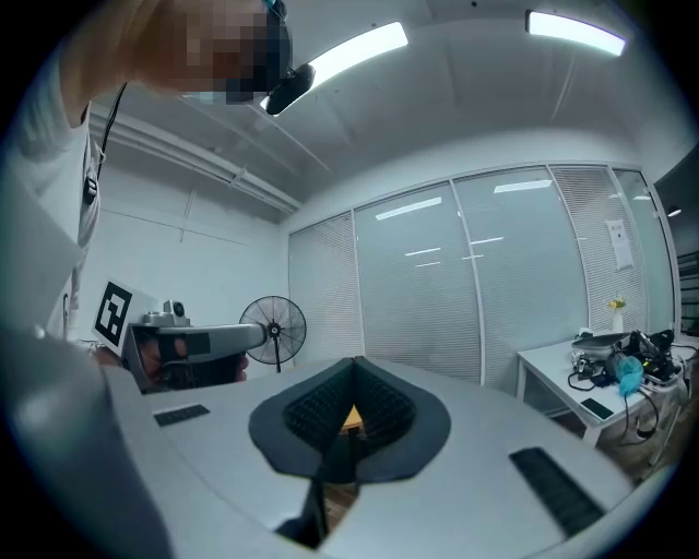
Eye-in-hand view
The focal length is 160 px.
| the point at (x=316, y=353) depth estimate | 1.86 metres |
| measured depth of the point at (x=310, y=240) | 2.08 metres |
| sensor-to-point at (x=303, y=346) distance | 1.97 metres |
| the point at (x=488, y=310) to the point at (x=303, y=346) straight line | 2.03 metres |
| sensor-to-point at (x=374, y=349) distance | 1.55 metres |
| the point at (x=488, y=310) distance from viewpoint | 1.11 metres |
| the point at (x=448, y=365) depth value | 1.22 metres |
